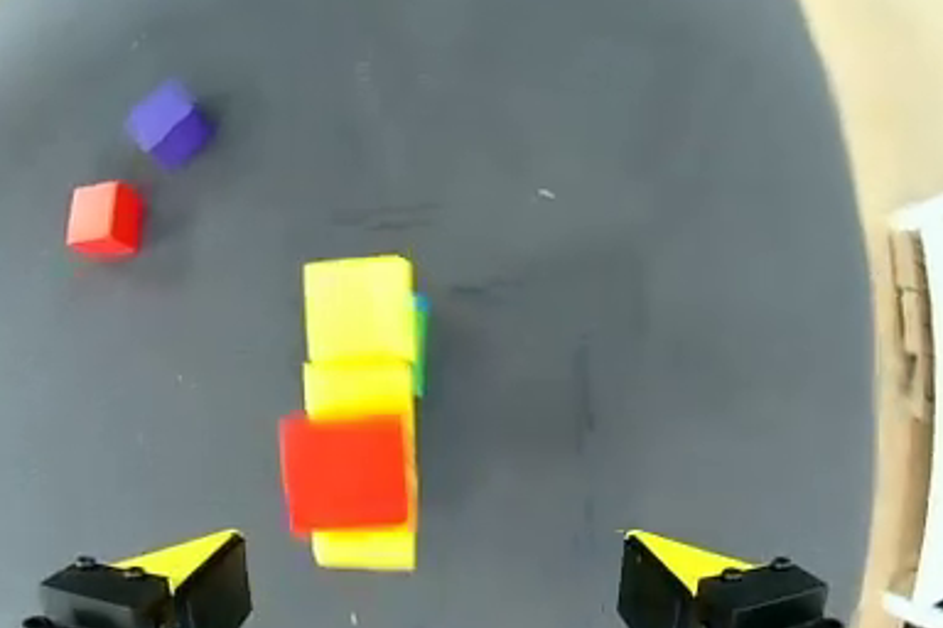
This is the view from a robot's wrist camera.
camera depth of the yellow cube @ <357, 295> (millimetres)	151
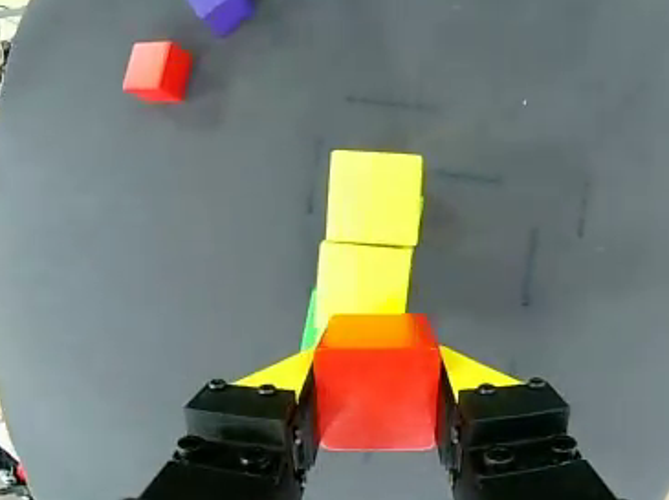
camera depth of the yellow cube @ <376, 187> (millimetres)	127
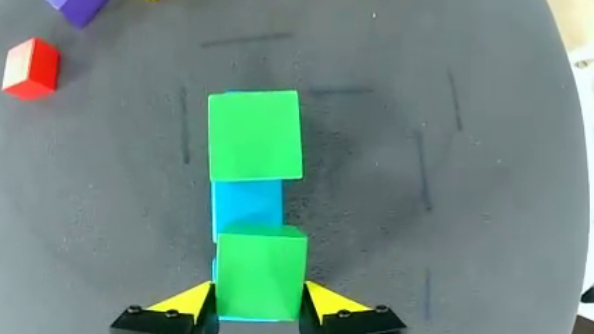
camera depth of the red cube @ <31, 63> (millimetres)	127
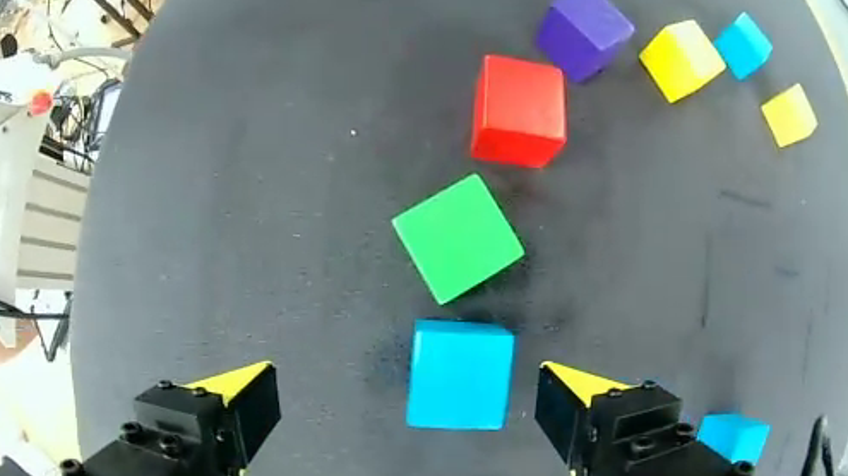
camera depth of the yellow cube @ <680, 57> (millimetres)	119
